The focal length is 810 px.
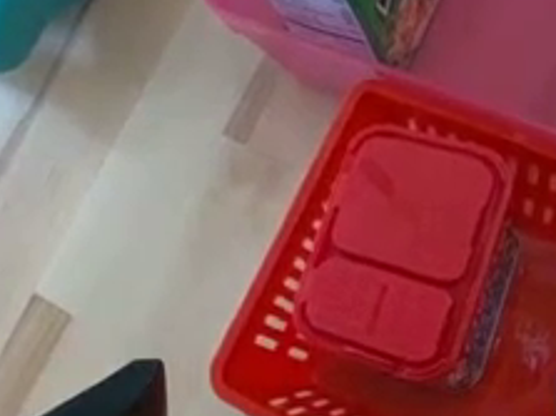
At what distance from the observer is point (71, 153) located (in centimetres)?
35.8

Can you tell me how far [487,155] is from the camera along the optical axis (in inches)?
8.50

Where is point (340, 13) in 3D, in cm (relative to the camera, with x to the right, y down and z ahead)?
(2.0, -6.2, 26.5)

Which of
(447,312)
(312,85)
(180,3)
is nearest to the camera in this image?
(447,312)

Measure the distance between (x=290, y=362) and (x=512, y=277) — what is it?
84 mm

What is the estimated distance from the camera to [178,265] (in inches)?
12.96

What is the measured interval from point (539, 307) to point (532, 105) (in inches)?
2.99

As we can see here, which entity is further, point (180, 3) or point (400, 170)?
point (180, 3)

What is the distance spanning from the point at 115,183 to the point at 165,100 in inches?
1.62

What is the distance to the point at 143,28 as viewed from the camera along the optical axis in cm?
36.4

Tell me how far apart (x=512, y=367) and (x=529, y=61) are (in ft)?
0.38

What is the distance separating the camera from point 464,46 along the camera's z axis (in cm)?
31.6

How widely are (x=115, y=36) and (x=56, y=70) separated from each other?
3.2 centimetres

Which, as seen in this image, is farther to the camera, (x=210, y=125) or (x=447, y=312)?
(x=210, y=125)

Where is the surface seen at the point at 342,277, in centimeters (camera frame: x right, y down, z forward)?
(1.8, 1.9, 21.9)

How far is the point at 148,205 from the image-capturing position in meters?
0.34

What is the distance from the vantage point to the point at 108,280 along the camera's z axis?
1.106ft

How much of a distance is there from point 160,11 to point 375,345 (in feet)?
0.69

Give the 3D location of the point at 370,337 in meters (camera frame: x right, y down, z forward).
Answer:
(0.025, 0.035, 0.213)

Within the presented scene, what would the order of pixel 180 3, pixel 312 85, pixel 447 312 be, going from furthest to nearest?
pixel 180 3
pixel 312 85
pixel 447 312

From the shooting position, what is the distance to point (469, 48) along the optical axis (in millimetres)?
315

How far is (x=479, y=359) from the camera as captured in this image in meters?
0.27

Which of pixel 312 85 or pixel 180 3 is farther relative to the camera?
pixel 180 3
